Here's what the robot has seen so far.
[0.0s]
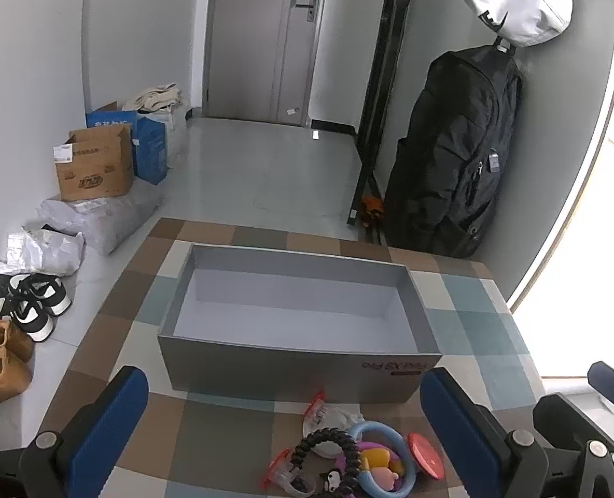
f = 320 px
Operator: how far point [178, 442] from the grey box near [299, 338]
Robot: 5.1 inches
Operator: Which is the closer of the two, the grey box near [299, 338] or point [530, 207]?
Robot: the grey box near [299, 338]
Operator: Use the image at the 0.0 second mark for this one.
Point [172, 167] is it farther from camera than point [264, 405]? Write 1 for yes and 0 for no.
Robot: 1
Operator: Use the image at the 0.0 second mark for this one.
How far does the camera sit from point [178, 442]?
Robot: 6.5 inches
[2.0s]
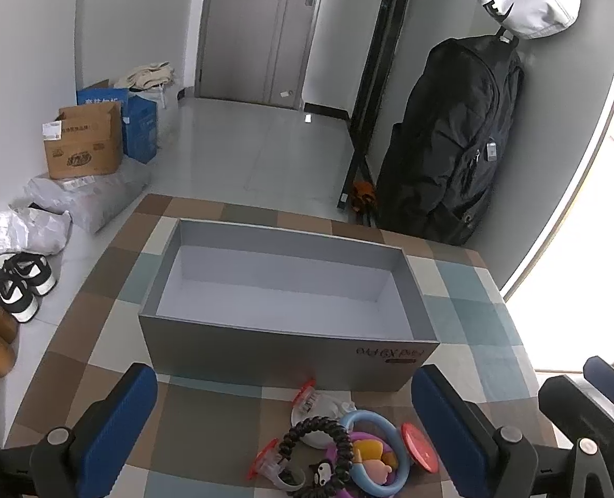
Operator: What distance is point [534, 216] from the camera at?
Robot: 15.9 inches
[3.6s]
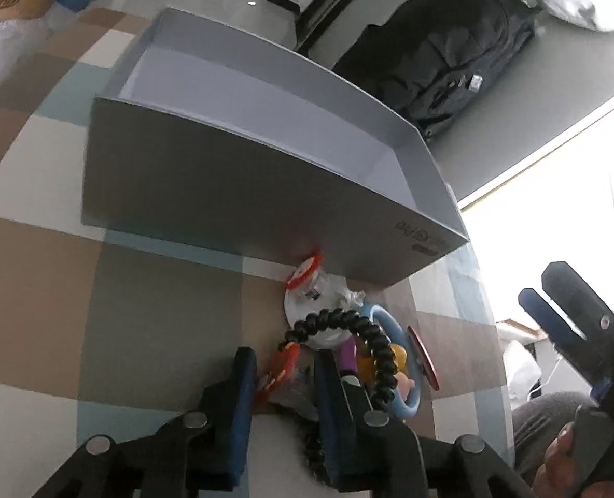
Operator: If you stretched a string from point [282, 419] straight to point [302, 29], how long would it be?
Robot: 83.9 inches
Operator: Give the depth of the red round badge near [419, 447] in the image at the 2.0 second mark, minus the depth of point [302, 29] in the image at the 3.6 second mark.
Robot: -59.3 inches
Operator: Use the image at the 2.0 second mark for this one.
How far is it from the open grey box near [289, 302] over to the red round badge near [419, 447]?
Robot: 6.0 inches
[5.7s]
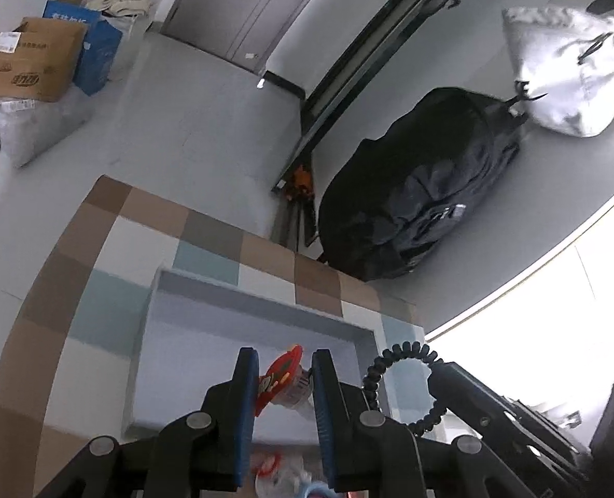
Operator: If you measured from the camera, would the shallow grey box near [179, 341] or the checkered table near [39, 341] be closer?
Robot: the checkered table
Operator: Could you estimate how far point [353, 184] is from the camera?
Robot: 24.6 inches
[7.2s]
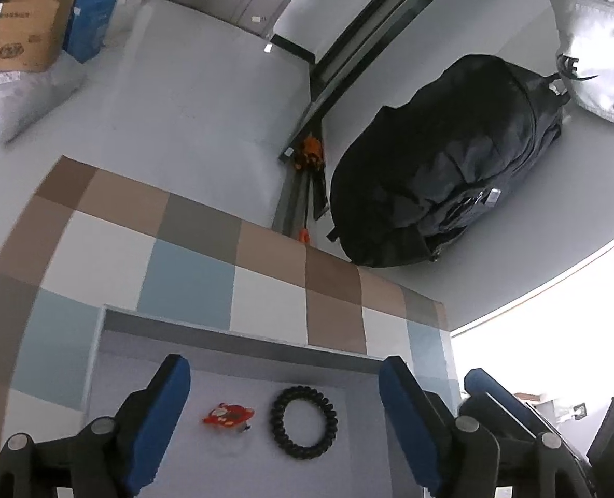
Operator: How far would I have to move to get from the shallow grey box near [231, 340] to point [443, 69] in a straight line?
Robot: 35.0 inches
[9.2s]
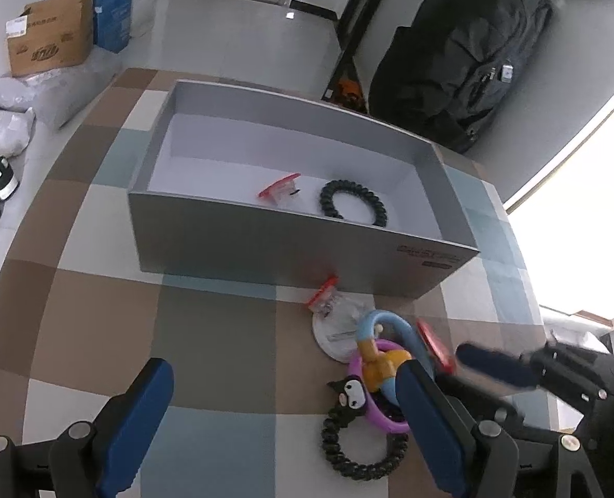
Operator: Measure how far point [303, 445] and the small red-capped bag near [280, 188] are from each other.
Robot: 5.8 inches
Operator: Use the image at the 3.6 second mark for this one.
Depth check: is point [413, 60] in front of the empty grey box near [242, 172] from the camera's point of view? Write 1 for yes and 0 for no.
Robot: 0
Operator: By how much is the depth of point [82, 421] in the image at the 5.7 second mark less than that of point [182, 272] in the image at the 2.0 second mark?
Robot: 4.5 inches
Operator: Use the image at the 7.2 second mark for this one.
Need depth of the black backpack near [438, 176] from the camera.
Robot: 16.6 inches
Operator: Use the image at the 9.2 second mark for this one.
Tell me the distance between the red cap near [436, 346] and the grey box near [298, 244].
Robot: 4.0 inches
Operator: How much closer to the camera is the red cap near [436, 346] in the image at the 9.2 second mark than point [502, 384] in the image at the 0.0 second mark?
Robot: 2.8 inches
